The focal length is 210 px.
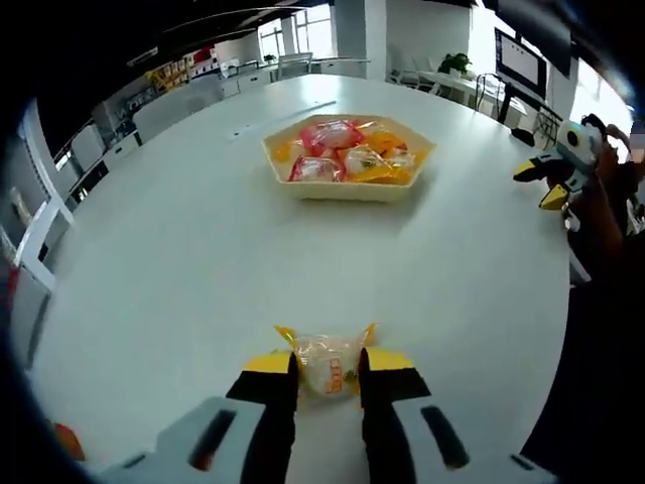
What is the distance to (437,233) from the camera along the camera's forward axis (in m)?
0.18

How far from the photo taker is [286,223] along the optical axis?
197 millimetres

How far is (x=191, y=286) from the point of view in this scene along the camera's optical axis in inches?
6.28

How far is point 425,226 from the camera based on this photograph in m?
0.19

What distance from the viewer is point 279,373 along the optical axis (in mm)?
81

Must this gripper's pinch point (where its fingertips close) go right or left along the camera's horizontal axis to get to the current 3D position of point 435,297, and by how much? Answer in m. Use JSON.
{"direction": "right", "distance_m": 0.084}

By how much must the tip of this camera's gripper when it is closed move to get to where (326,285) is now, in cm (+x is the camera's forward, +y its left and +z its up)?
(3.2, -0.1, 2.1)

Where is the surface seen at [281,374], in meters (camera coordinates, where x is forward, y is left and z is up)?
(0.081, 0.021, -0.057)

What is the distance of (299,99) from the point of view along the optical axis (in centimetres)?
49.7

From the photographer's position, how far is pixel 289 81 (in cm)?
79.4

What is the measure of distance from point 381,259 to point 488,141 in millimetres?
423

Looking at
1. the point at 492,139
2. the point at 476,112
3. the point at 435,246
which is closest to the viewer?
the point at 435,246

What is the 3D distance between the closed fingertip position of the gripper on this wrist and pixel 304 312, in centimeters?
2.5

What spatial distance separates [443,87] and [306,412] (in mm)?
2510

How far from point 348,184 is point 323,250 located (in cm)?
6.0

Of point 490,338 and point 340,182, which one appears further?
point 340,182

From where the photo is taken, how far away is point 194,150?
1.144 feet

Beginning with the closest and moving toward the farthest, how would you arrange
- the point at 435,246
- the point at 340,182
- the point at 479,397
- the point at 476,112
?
the point at 479,397 < the point at 435,246 < the point at 340,182 < the point at 476,112

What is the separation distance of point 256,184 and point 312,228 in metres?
0.11

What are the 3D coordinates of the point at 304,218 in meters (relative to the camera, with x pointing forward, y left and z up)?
(0.199, 0.022, 0.027)

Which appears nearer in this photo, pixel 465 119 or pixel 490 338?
pixel 490 338

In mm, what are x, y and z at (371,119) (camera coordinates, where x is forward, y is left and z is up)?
(283, -67, 196)

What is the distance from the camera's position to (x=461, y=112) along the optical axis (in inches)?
17.88

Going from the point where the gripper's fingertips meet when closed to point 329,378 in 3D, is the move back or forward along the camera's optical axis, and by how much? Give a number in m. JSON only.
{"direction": "back", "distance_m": 0.032}

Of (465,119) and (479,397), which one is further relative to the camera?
(465,119)

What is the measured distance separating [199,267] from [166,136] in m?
0.68

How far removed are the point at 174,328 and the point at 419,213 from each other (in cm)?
25.0
